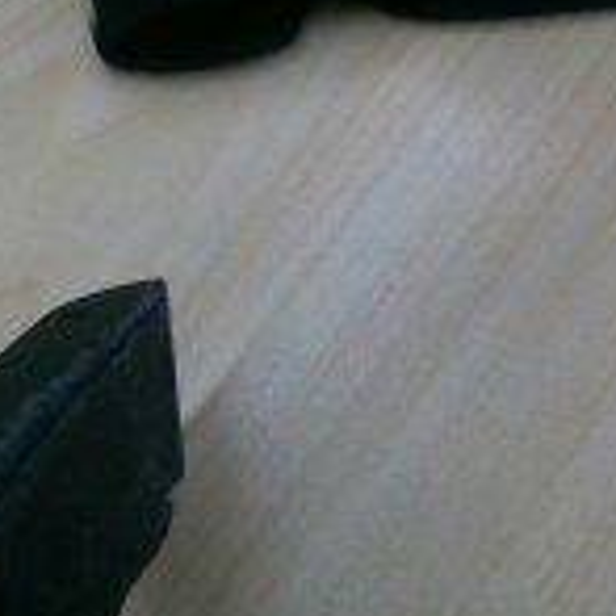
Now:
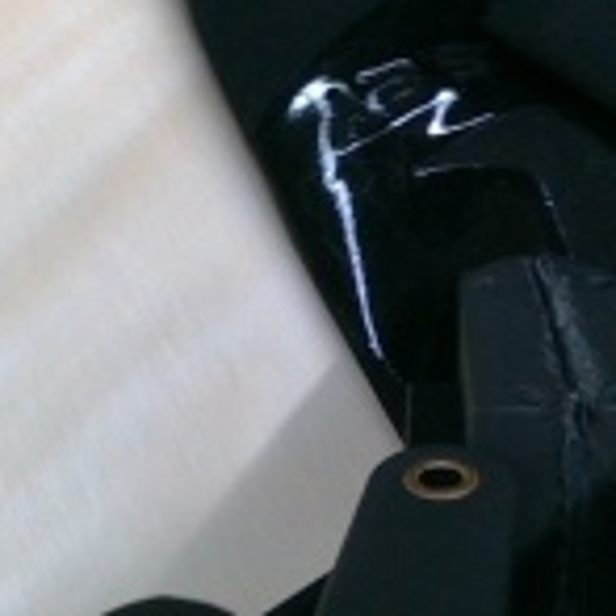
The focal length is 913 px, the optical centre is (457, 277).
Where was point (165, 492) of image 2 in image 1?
out of view
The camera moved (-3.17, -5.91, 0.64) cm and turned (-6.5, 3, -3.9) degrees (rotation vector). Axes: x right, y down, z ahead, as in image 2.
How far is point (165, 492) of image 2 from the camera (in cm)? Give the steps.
In image 1: out of view, so can't triangulate
Depth by eye ≈ 11.1 cm
